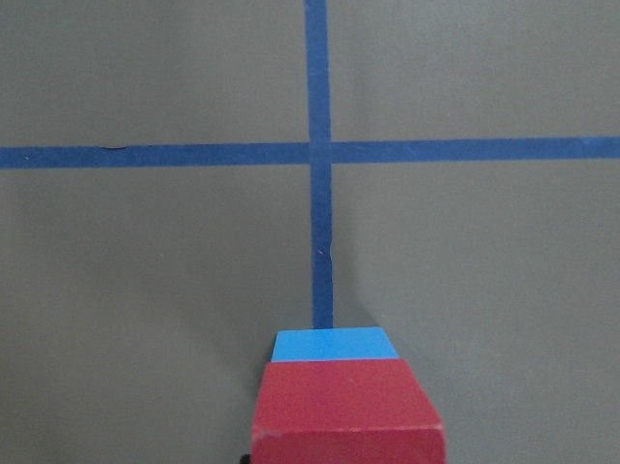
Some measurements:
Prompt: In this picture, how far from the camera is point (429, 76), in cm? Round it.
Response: 21

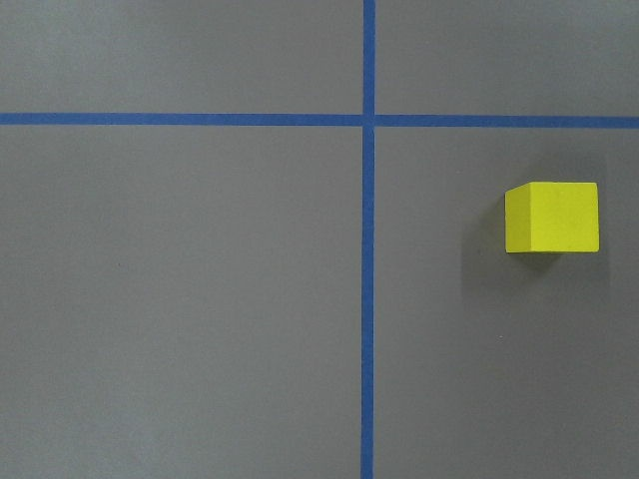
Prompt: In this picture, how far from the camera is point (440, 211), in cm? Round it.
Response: 38

